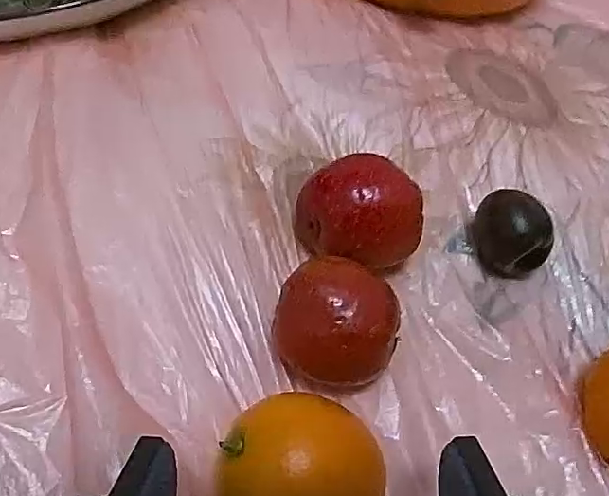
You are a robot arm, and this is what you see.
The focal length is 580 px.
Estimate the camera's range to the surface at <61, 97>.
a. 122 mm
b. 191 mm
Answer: b.
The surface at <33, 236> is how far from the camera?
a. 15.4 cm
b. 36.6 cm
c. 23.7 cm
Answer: a.
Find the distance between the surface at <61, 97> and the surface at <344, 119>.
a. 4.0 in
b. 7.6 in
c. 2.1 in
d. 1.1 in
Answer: a.
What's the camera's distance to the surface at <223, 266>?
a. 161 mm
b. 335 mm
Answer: a.
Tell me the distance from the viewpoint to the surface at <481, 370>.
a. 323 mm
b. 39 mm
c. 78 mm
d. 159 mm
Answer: d.
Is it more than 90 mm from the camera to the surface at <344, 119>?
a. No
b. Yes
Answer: b.
